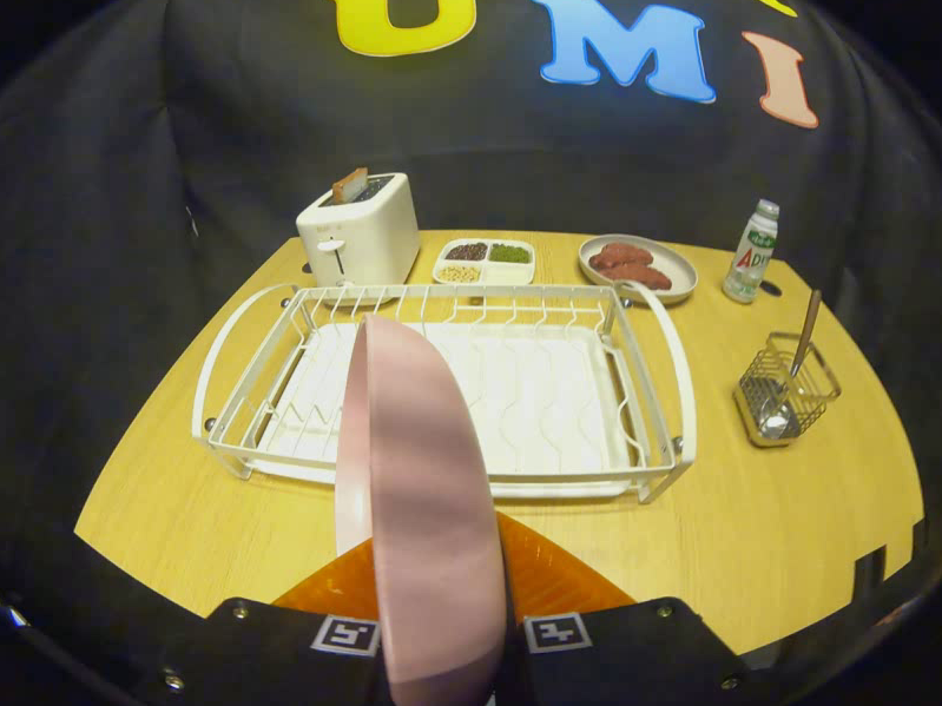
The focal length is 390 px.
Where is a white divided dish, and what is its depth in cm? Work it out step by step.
Location: (485, 262)
Endpoints: (435, 261), (535, 261)
Size in the image = 535 - 435 = 100 px
Physical size ≈ 16.4 cm
Distance from the camera = focal length · physical size / size in the image = 390 · 16.4 / 100 = 64.0 cm
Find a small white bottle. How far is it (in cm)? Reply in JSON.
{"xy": [751, 251], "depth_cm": 43.6}
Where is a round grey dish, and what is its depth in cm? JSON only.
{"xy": [638, 266], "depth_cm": 55.5}
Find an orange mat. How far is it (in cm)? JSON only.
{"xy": [549, 576], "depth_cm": 8.8}
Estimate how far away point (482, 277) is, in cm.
56.2
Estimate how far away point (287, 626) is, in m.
0.06
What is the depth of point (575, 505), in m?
0.30
